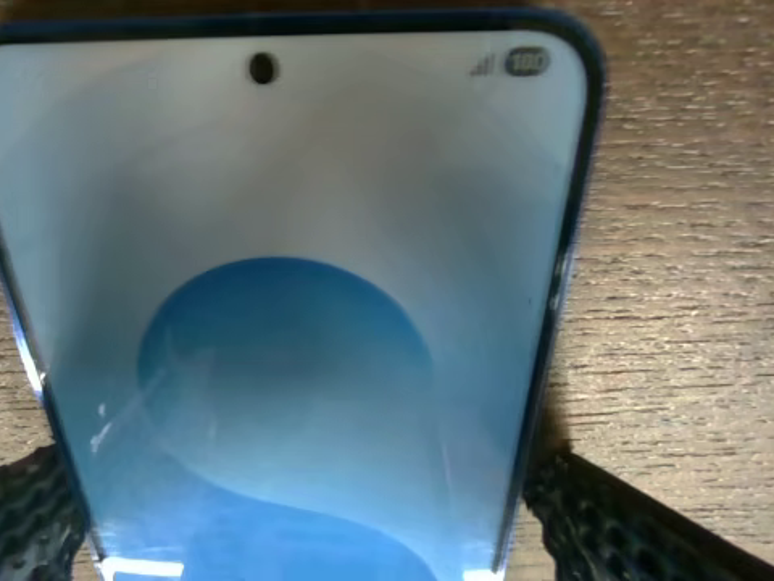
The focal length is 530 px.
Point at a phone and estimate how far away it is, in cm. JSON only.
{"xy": [278, 188], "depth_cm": 6.7}
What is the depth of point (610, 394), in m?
0.088
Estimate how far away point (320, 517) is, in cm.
9.1
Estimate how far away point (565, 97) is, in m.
0.063
